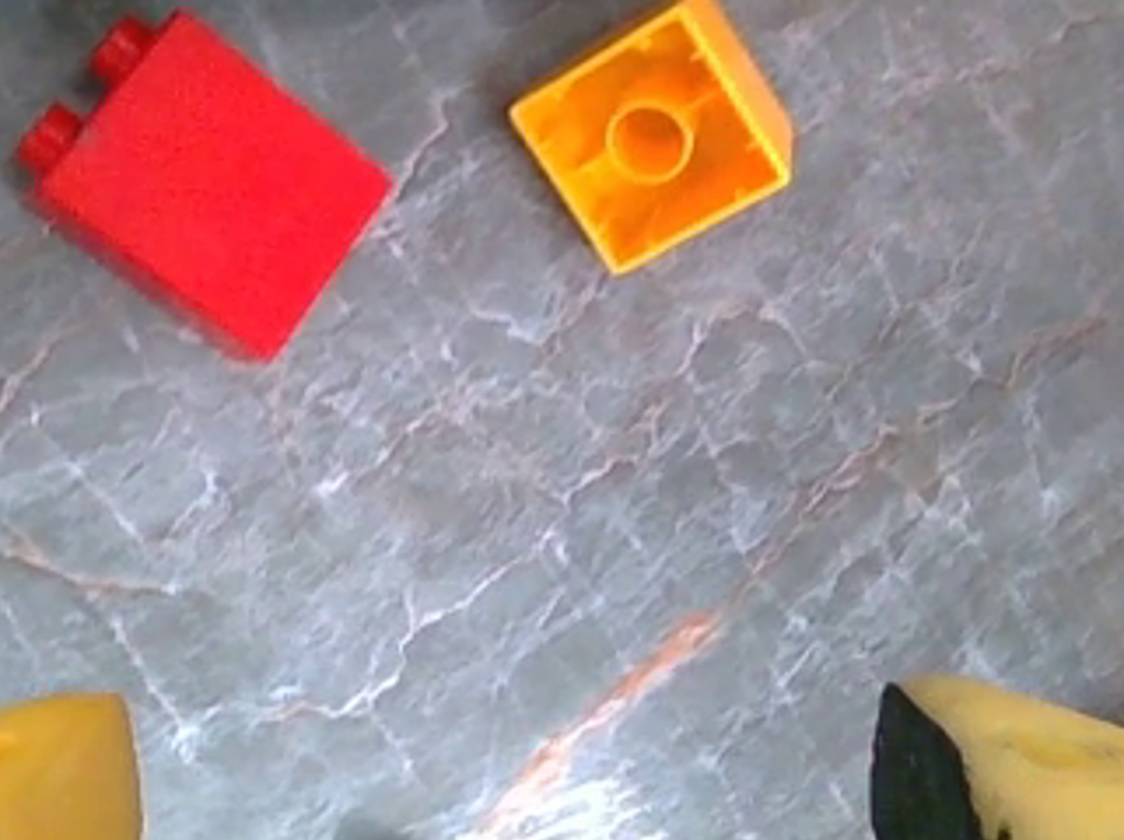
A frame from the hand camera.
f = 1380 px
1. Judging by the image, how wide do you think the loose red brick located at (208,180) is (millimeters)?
39 mm
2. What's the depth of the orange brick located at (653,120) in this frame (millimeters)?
213 mm
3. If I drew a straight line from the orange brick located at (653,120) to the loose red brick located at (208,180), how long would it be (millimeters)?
70 mm
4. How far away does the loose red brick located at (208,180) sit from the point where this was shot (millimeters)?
183 mm
